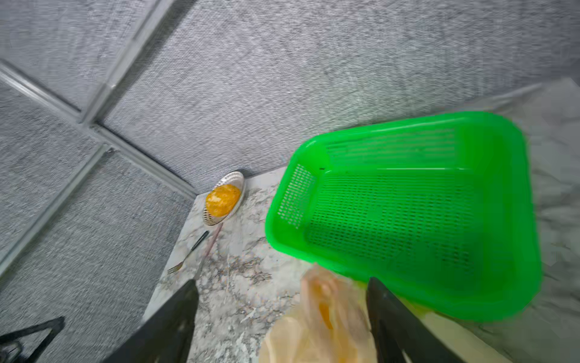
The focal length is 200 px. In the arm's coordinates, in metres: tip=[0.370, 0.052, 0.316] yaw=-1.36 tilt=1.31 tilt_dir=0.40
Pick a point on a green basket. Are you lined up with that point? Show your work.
Green basket: at (401, 202)
Spot straight below the gripper: (413, 361)
Error right in the image ≈ 0.068 m (as if seen from straight overhead; perspective puts the point's pixel left of the landing spot)
Error up in the image ≈ 0.213 m
Image right, in the arm's axes = (cos(yaw), sin(yaw)) = (cos(-1.36), sin(-1.36)) = (0.209, -0.978)
Image up, in the arm's axes = (-sin(yaw), cos(yaw)) = (0.978, 0.209)
Move = error right × image right + error up × image up = 0.068 × (0.209, -0.978) + 0.213 × (0.978, 0.209) = (0.223, -0.022) m
Goal = tip + move = (0.370, 0.052) + (0.223, -0.022) = (0.593, 0.030) m
Length of the move = √(0.223² + (-0.022)²) = 0.224 m
Lined up (within 0.02 m)? 0.224 ≥ 0.02, so no
